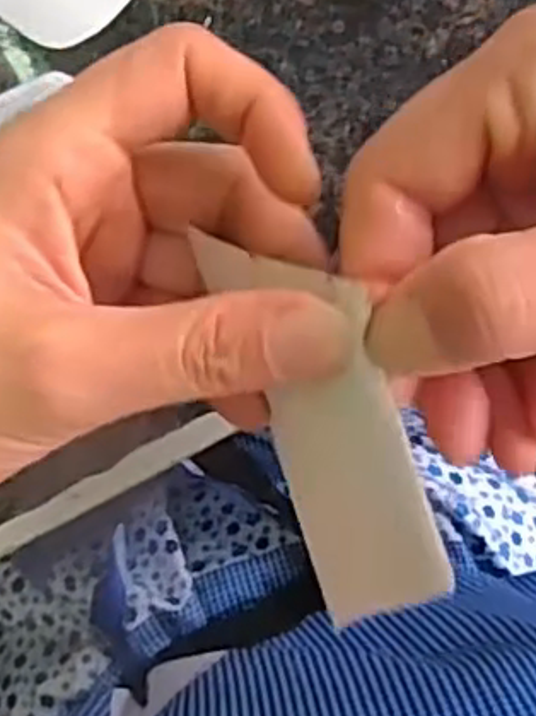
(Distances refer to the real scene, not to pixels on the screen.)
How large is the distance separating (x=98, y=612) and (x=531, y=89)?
298mm

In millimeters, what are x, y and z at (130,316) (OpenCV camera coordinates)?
(-27, -8, 199)

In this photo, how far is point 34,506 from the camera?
1.135 feet

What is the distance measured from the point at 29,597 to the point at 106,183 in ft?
0.86

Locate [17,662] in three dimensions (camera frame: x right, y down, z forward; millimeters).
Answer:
(-101, 122, 430)

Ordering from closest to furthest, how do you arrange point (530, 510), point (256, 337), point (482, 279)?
point (482, 279) < point (256, 337) < point (530, 510)

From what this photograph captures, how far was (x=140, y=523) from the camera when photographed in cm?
42.7

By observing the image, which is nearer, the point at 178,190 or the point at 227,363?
the point at 227,363

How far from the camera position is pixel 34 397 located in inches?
7.82

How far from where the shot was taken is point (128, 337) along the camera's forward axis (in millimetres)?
198

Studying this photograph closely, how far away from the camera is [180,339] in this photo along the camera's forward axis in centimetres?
19.9

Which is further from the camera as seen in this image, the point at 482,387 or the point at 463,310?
the point at 482,387

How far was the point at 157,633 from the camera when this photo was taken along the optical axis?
1.331 feet

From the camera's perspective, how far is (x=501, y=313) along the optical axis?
173mm

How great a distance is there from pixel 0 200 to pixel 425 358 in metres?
0.09

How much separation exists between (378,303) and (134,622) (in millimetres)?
245

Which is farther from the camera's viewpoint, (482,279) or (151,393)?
(151,393)

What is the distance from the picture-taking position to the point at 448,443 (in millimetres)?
206

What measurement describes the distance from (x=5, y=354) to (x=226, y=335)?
0.04 meters

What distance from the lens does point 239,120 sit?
213 mm

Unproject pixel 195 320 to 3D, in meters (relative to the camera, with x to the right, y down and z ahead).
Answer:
(-0.014, -0.008, 0.201)

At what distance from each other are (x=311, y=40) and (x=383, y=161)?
0.469 feet

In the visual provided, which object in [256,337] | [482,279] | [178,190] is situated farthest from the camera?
[178,190]
